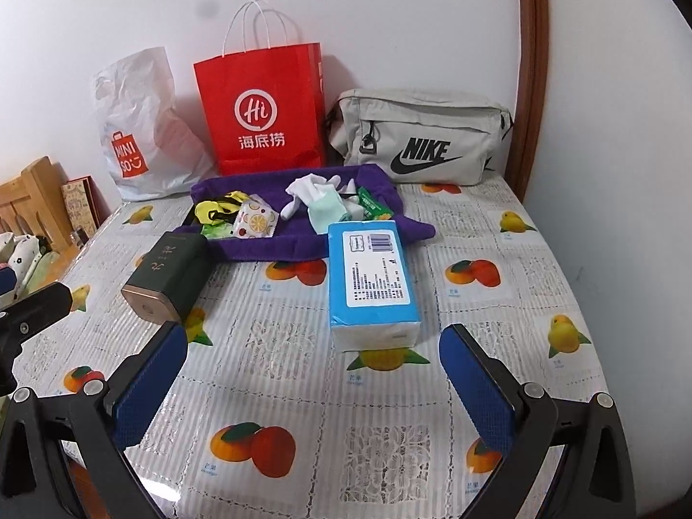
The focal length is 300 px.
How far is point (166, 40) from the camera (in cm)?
53.4
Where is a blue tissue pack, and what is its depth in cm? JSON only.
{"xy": [373, 310], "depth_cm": 28.0}
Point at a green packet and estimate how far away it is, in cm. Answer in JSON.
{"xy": [373, 210], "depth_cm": 45.5}
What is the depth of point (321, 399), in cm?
26.7
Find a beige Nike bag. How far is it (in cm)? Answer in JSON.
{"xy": [419, 136], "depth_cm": 50.8}
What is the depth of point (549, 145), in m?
0.506
